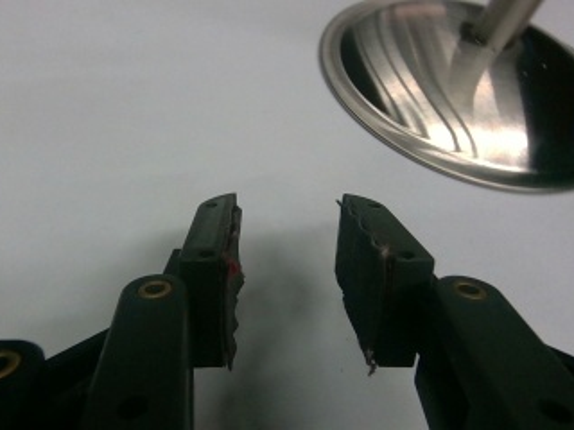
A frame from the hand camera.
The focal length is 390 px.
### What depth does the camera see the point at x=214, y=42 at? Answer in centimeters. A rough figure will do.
19 cm

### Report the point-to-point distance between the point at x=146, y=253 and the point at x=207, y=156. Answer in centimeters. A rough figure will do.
5 cm

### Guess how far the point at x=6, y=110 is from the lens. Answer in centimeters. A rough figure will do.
14 cm

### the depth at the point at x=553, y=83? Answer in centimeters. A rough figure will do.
19 cm

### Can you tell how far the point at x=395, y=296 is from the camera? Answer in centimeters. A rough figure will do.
7 cm

